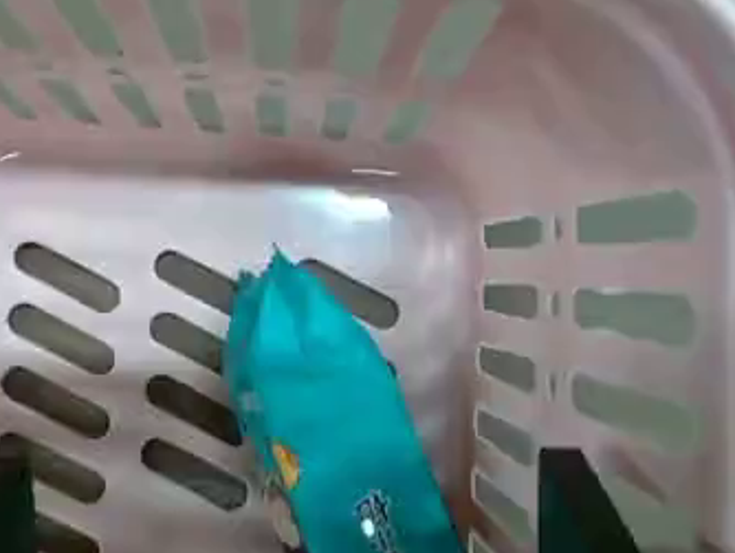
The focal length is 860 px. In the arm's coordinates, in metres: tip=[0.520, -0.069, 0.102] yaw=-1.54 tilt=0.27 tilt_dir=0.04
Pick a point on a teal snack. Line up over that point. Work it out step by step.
Teal snack: pixel (346, 485)
Going straight down, the gripper lands at: (303, 416)
Gap right in the image ≈ 0.011 m
Gap up in the image ≈ -0.016 m
Image right, in the arm's axes = (cos(yaw), sin(yaw)) = (cos(-1.54), sin(-1.54)) = (0.031, -1.000)
Image up, in the arm's axes = (-sin(yaw), cos(yaw)) = (1.000, 0.031)
Move = gap right * image right + gap up * image up = 0.011 * (0.031, -1.000) + (-0.016) * (1.000, 0.031) = (-0.016, -0.011) m
New position = tip + move = (0.520, -0.069) + (-0.016, -0.011) = (0.504, -0.080) m
Distance to move = sqrt((-0.016)^2 + (-0.011)^2) = 0.019 m
Lined up to begin with (within 0.02 m)? 0.019 < 0.02, so yes
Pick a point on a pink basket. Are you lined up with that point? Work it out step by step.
Pink basket: pixel (687, 179)
Going straight down, the gripper lands at: (303, 416)
Gap right in the image ≈ 0.058 m
Gap up in the image ≈ 0.045 m
Image right, in the arm's axes = (cos(yaw), sin(yaw)) = (cos(-1.54), sin(-1.54)) = (0.031, -1.000)
Image up, in the arm's axes = (-sin(yaw), cos(yaw)) = (1.000, 0.031)
Move = gap right * image right + gap up * image up = 0.058 * (0.031, -1.000) + 0.045 * (1.000, 0.031) = (0.047, -0.057) m
New position = tip + move = (0.520, -0.069) + (0.047, -0.057) = (0.567, -0.126) m
Distance to move = sqrt(0.047^2 + (-0.057)^2) = 0.074 m
Lined up (within 0.02 m)? 0.074 >= 0.02, so no
